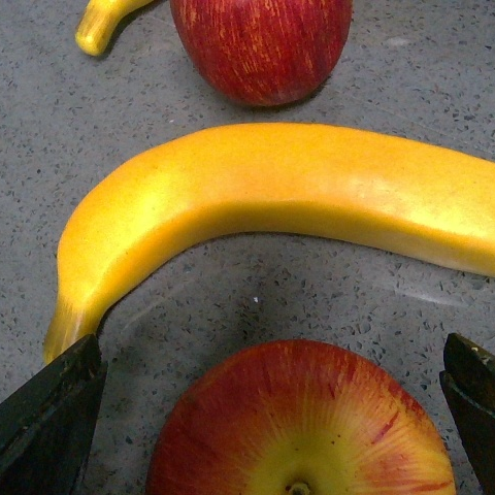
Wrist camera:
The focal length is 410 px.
For someone facing the camera, would it be right to tell them the banana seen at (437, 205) is on their left compared to the streaked apple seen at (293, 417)?
yes
Should a stitched panorama frame go on the right or left edge to reveal more space on the banana's side of the gripper?
right
Rebuilding this photo as paper cutout layers, should the banana be placed in front of the streaked apple?
no
